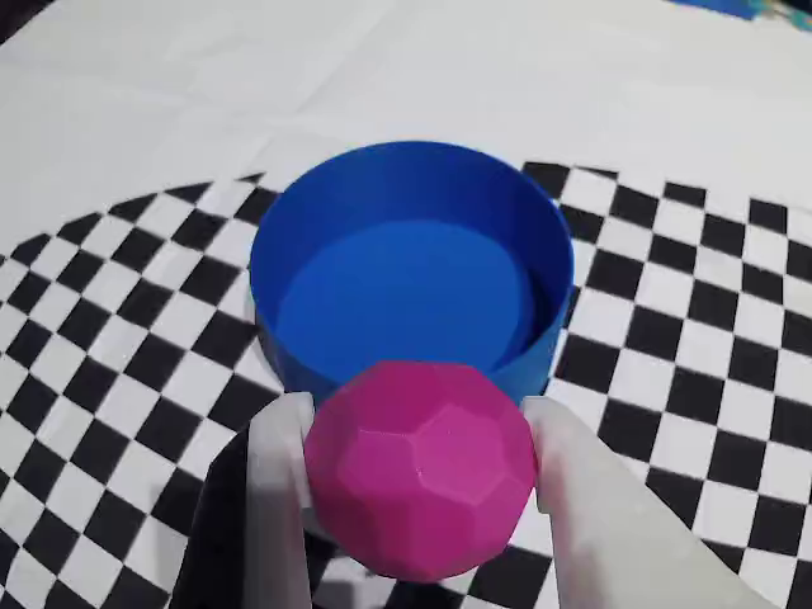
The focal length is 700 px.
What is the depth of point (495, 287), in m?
0.252
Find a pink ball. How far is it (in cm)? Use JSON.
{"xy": [421, 457], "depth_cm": 9.5}
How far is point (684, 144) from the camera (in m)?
0.302
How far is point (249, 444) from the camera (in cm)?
10.2
